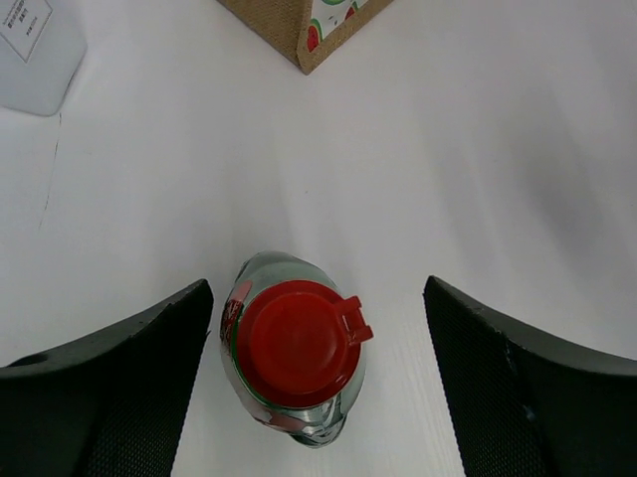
For the red cap at column 302, row 335, the width is 1.1 inches.
Of the translucent white bottle at column 43, row 44 and the red cap at column 302, row 335, the one in front from the camera's view is the red cap.
As the crow flies, the canvas bag at column 306, row 30 to the red cap at column 302, row 335 is 11.3 inches.
